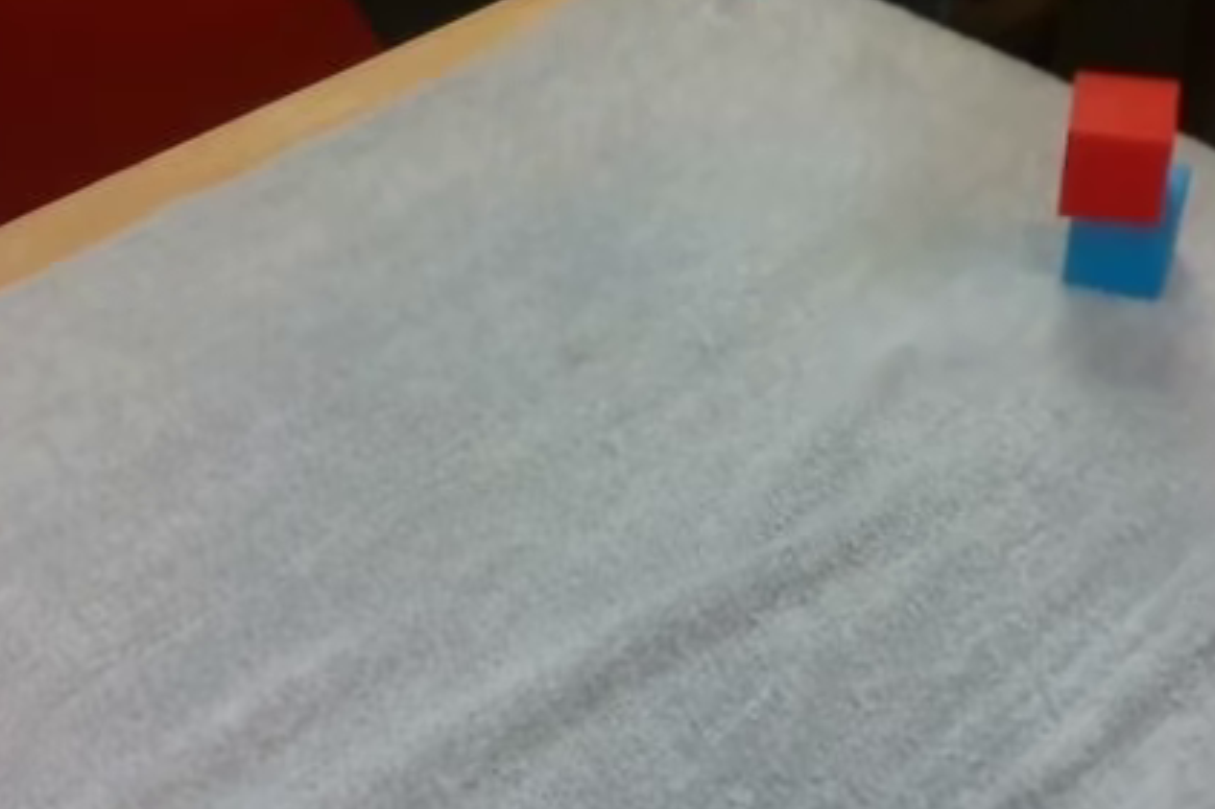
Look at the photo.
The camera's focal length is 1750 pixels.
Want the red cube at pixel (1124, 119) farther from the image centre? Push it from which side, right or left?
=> left
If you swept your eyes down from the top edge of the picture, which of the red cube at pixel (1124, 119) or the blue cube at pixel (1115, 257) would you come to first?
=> the red cube
